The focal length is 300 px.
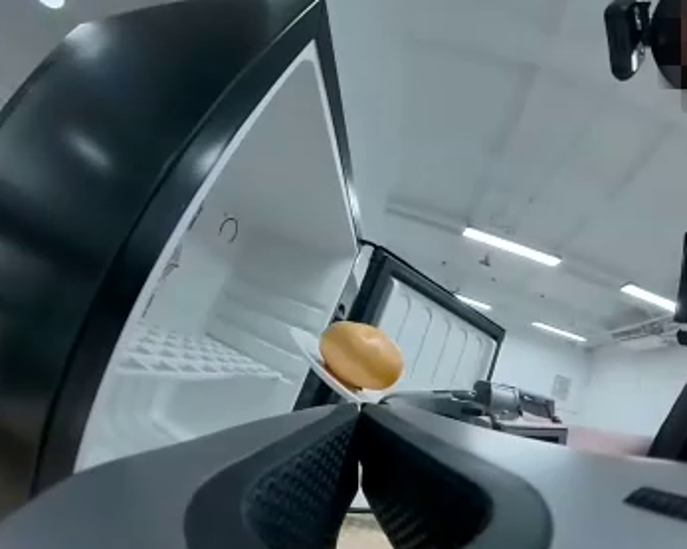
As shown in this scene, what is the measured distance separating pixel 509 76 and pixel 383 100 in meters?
1.25

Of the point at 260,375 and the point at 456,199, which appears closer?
the point at 260,375

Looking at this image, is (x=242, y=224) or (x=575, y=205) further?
(x=575, y=205)

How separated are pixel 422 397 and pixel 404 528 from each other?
234 millimetres

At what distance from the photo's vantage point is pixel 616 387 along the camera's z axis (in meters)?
4.67

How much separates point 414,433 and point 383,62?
118.45 inches

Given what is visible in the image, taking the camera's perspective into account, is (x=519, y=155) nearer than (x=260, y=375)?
No

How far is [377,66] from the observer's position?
7.490ft

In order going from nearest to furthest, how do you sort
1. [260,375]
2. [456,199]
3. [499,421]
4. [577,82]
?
[499,421] → [260,375] → [577,82] → [456,199]

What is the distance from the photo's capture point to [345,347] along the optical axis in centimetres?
32.7

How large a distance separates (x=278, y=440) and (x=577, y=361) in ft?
26.32

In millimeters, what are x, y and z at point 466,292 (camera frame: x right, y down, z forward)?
(2584, 396, 6022)

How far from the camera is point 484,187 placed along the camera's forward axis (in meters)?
3.61

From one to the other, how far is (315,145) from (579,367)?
26.189 ft

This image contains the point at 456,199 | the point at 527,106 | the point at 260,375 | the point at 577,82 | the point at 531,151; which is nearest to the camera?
the point at 260,375

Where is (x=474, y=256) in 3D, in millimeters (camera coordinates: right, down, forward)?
(2311, -300, 5008)

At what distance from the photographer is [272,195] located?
387 mm

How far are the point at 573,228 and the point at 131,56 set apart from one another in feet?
15.68

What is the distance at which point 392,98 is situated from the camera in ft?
9.55

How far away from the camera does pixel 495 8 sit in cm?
169.7

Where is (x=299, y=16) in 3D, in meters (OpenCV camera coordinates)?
(-0.028, -0.158, 0.147)

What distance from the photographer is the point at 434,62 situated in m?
2.36

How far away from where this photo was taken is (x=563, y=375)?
5.67m
